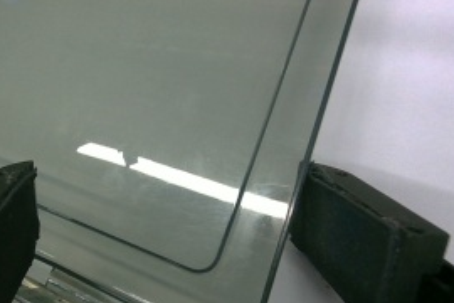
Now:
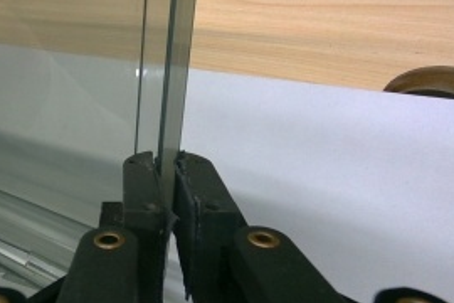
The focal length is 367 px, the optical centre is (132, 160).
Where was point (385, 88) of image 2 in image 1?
out of view
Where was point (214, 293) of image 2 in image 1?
on the gripper
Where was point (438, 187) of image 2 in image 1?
out of view
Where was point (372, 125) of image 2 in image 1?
out of view
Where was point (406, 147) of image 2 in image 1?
out of view
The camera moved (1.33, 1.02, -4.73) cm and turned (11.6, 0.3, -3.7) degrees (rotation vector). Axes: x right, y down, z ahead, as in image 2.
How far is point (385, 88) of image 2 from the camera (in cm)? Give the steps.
In image 1: out of view, so can't triangulate
Depth by eye: about 18.3 cm
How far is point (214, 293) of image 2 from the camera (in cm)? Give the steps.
In image 1: it moves with the camera, so can't triangulate
Depth by eye: about 7.8 cm
